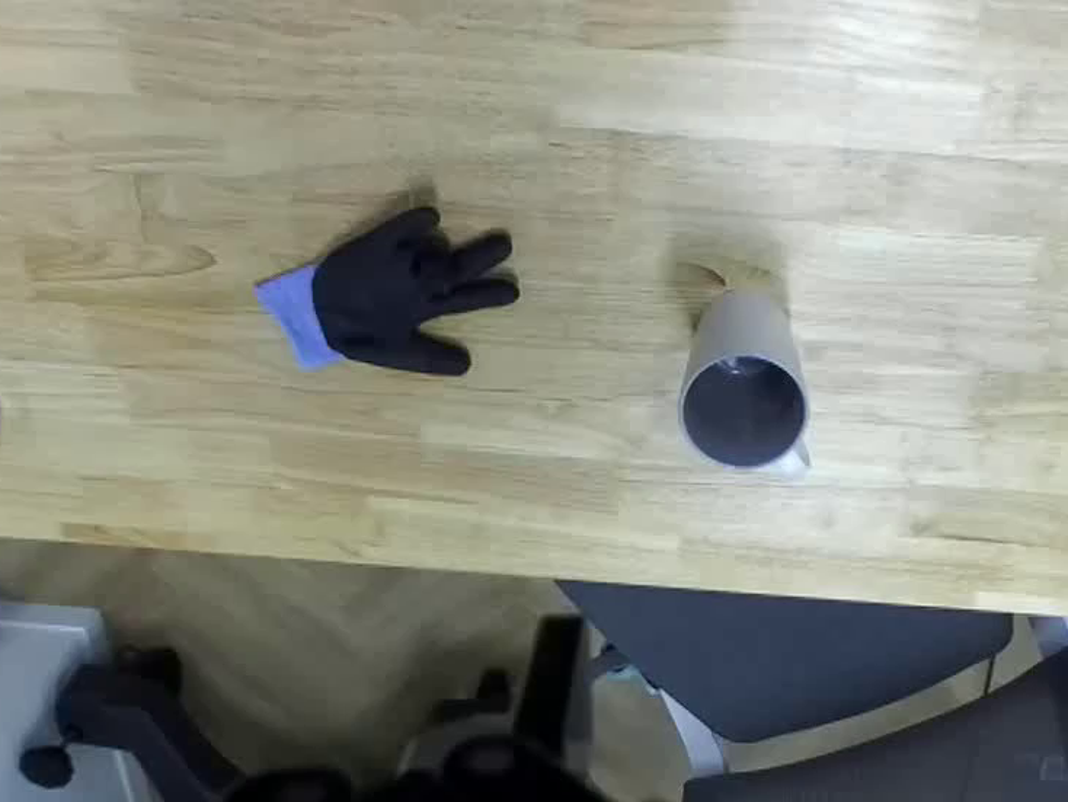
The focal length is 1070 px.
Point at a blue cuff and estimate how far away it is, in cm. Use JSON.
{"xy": [285, 293], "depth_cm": 78.4}
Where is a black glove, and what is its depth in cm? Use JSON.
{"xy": [395, 278], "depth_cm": 76.0}
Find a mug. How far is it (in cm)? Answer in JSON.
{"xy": [744, 405], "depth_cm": 76.7}
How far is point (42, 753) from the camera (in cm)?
170.1
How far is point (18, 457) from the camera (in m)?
0.882
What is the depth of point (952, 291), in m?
0.765
